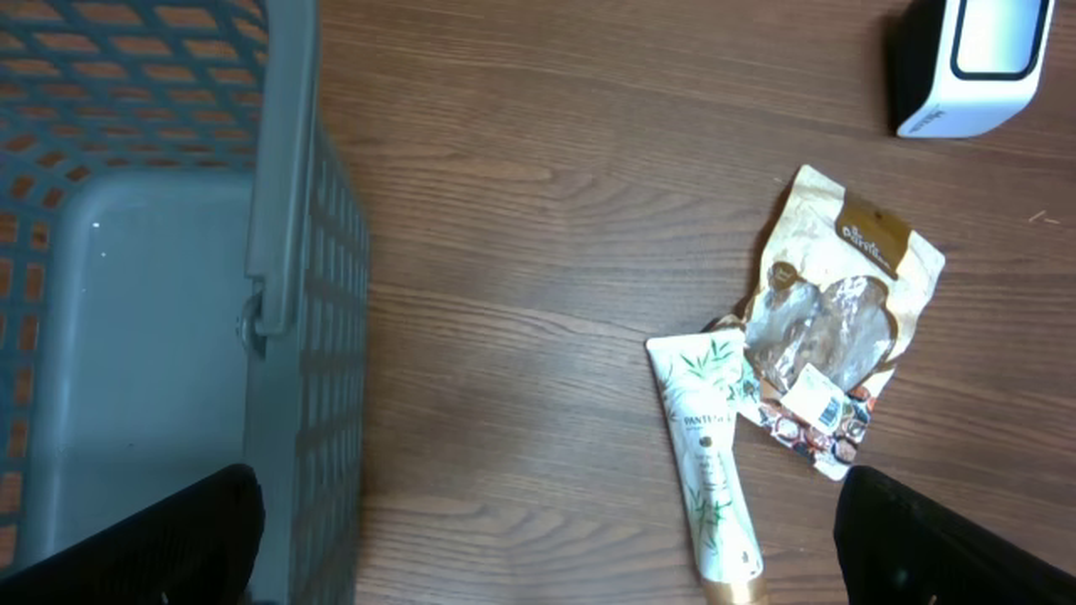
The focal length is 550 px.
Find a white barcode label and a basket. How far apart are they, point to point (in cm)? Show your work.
White barcode label: pixel (816, 397), depth ≈ 43.5 cm
Basket: pixel (185, 242), depth ≈ 44.0 cm
Difference across the image ≈ 52.4 cm
Depth difference = 44.0 - 43.5 = 0.5 cm
Distance = √(difference across the image² + depth difference²) = √(52.4² + 0.5²) = 52.4 cm
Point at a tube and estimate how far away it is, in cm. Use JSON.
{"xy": [708, 384], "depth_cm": 43.0}
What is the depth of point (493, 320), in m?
0.457
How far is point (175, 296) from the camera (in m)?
0.436
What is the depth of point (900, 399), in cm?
47.3
